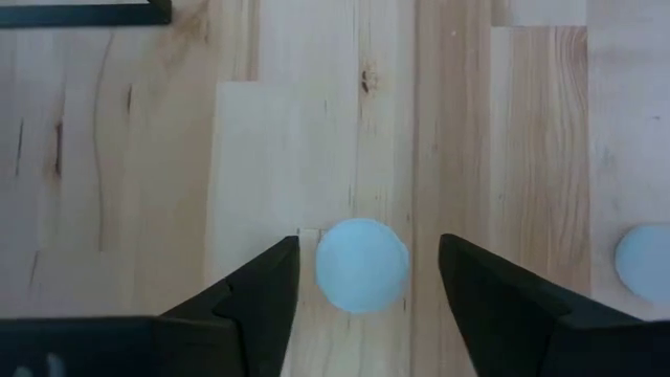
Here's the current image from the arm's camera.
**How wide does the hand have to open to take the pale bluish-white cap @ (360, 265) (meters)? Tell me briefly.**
I'd estimate 0.026 meters.

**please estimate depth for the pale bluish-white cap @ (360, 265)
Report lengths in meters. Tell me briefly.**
0.094 meters, roughly.

